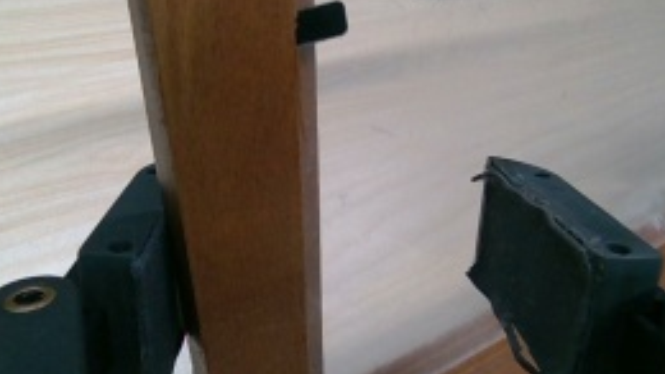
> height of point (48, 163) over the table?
roughly 0.000 metres
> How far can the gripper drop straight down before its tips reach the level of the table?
roughly 0.092 metres
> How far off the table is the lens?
roughly 0.176 metres
